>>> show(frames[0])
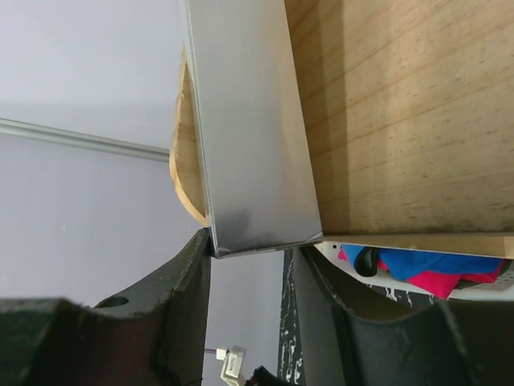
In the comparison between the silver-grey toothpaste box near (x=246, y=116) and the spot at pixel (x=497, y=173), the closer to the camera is the spot at pixel (x=497, y=173).
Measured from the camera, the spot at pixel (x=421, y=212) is 0.09 m away.
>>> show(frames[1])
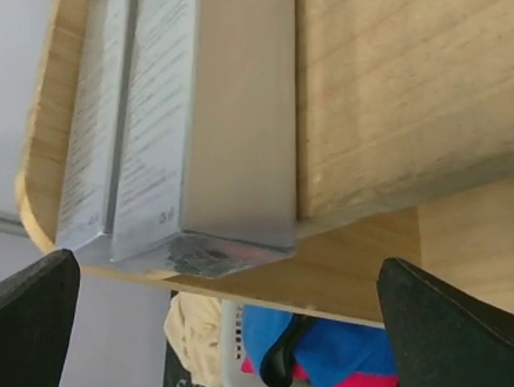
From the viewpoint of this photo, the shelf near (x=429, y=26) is 0.13 m away.
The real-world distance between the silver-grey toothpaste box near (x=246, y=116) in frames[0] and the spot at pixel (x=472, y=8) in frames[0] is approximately 0.07 m.
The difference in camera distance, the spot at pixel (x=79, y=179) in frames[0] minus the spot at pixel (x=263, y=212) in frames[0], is 0.69 m.
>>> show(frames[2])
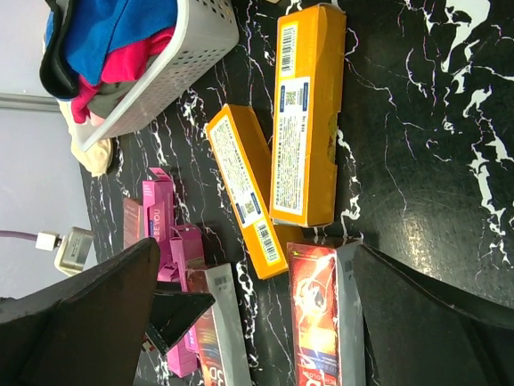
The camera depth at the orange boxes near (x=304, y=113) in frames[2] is 0.30 m.
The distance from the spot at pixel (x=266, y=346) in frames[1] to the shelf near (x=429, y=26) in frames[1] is 0.43 m.
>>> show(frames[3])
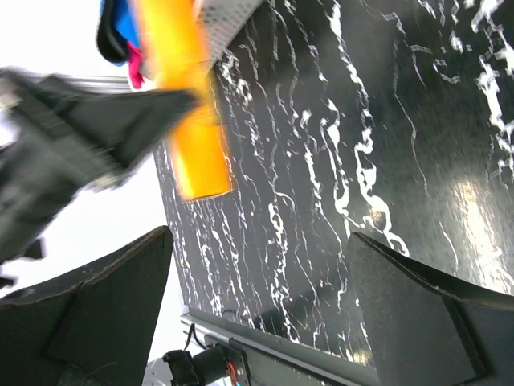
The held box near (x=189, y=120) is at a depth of 0.24 m.
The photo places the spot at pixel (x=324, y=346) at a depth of 0.40 m.
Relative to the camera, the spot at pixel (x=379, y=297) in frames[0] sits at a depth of 0.08 m.
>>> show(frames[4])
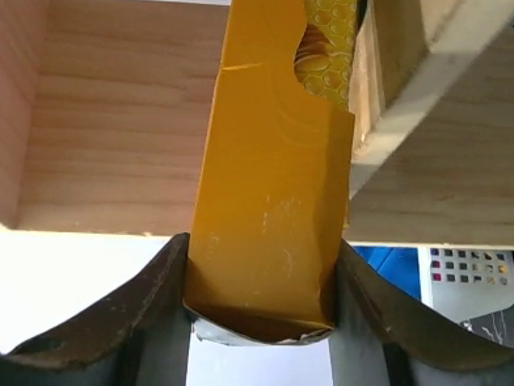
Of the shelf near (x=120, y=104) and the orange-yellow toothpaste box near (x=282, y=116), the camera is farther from the shelf.
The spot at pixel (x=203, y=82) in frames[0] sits 0.12 m from the camera.
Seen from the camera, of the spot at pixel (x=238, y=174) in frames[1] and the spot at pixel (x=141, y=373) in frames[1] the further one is the spot at pixel (x=141, y=373) in frames[1].
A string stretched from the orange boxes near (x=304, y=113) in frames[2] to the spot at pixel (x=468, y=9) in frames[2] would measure 0.13 m.
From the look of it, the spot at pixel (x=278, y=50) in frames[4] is 0.13 m from the camera.
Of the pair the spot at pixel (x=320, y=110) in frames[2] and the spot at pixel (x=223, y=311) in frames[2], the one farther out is the spot at pixel (x=223, y=311) in frames[2].
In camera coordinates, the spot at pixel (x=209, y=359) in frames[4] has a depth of 1.07 m.
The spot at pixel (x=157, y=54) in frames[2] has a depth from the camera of 0.36 m.
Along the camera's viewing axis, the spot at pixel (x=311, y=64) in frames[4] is 0.13 m out.
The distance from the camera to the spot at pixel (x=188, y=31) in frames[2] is 0.33 m.
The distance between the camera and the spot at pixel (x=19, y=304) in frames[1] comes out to 0.11 m.
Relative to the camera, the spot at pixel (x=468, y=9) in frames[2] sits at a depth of 0.25 m.
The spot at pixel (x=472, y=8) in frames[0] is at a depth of 0.08 m.
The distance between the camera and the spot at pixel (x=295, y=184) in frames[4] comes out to 0.12 m.
